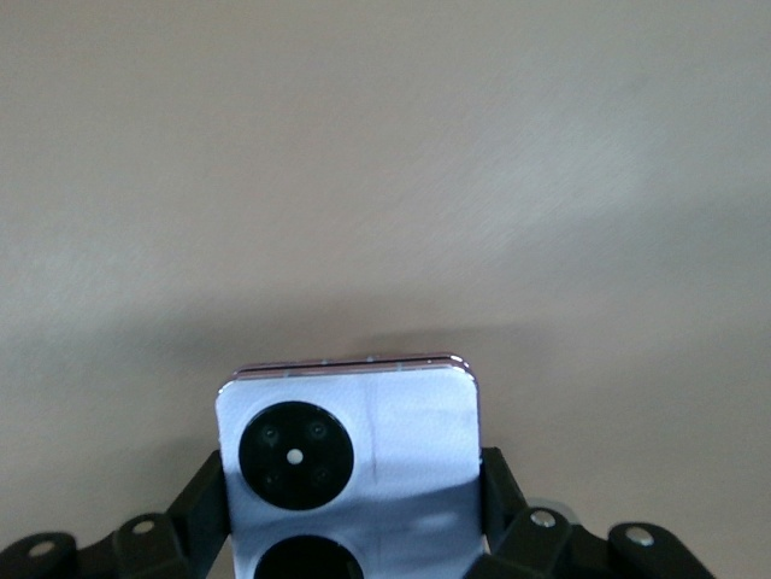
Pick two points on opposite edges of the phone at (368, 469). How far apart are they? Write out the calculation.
True size ≈ 7.2 cm
Endpoints: (225, 477), (479, 464)
Apparent size = √((479 - 225)² + (477 - 464)²) = 254 px
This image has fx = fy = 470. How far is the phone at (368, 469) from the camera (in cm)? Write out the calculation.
Distance = focal length × true size / apparent size = 470 × 7.2 / 254 = 13.3 cm
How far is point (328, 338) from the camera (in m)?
0.191
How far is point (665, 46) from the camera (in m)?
0.184
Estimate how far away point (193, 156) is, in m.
0.188
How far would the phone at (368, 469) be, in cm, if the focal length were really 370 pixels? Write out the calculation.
Distance = focal length × true size / apparent size = 370 × 7.2 / 254 = 10.5 cm
